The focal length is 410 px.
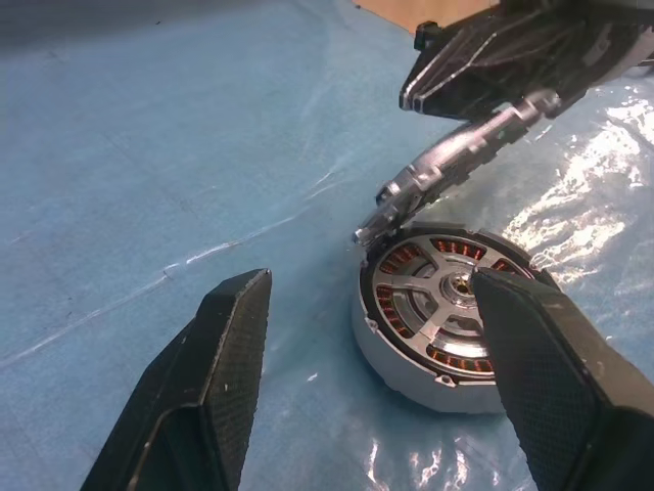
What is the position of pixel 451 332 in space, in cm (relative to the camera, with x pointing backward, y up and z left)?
(-16.0, -3.3, -4.8)

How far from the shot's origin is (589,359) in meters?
0.064

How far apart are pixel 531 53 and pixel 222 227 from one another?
163mm

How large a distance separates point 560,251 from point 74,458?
26.1cm

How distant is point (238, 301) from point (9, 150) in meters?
0.244

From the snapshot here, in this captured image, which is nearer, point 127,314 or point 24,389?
point 24,389

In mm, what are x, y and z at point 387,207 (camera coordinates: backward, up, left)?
(-151, 16, -21)

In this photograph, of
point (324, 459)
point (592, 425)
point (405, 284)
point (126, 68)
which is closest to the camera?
point (592, 425)

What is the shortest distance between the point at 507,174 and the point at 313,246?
0.532 feet

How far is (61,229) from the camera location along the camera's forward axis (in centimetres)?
20.5

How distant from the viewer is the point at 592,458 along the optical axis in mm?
62

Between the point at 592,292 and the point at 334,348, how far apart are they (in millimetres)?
150

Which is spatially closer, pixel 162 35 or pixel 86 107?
pixel 86 107

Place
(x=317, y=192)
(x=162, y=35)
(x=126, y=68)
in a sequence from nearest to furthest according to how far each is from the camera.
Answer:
(x=317, y=192), (x=126, y=68), (x=162, y=35)

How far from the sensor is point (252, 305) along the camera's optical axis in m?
0.089

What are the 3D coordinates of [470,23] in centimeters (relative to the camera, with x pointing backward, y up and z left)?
(-13.0, 7.4, -4.5)

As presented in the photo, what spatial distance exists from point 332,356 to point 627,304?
0.167 meters

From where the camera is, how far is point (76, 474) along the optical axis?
0.137 metres

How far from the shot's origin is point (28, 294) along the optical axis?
178mm

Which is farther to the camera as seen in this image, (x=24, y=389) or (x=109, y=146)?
(x=109, y=146)

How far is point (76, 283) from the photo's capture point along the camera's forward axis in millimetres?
185

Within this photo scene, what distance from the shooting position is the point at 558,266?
23.4 cm

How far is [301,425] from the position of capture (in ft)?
0.515
